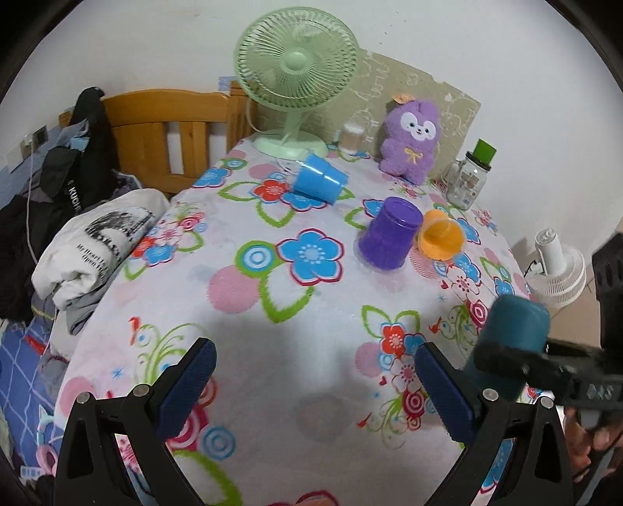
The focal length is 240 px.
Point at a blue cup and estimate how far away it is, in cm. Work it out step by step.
Pixel: (319, 178)
Edges: (299, 170), (341, 192)
Size in the image = sqrt((341 - 299)**2 + (192 - 170)**2) = 47 px
Actual size ~ 7.2 cm
Distance = focal length * actual size / size in the image = 240 * 7.2 / 47 = 36.8 cm
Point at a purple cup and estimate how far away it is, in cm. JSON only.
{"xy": [389, 233], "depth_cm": 26.4}
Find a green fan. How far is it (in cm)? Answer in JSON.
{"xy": [295, 78], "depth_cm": 30.4}
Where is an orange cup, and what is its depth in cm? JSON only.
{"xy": [442, 238], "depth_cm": 35.3}
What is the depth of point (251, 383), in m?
0.185
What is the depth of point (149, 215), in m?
0.449
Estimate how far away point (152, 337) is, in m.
0.185
